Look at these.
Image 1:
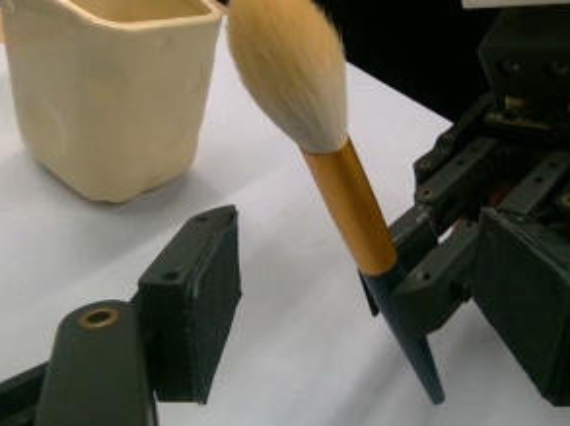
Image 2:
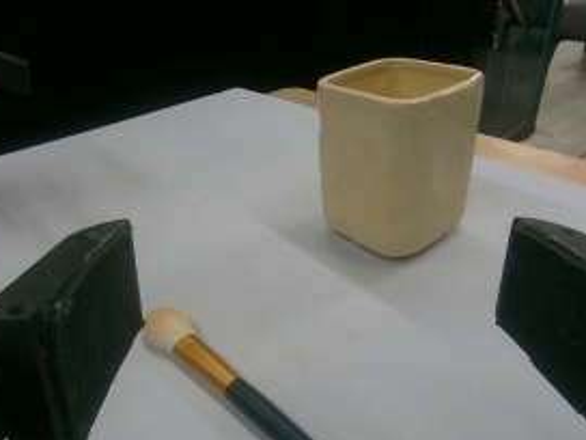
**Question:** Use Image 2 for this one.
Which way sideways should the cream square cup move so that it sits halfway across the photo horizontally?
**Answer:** left

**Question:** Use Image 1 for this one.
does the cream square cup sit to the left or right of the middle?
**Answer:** left

